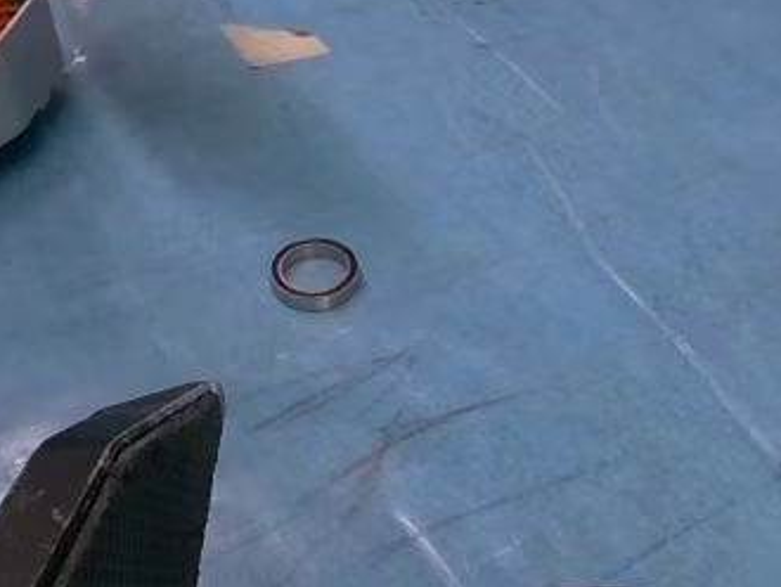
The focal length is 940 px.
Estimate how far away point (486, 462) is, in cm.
18.3
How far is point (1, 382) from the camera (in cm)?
19.0
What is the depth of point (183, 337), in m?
0.200
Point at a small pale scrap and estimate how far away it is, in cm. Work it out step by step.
Position in the image: (261, 43)
Edge pixels: (231, 44), (328, 52)
Size in pixels = sqrt((328 - 231)**2 + (52 - 44)**2) = 97 px
True size ~ 2.9 cm
Depth = focal length * true size / size in pixels = 940 * 2.9 / 97 = 28.1 cm
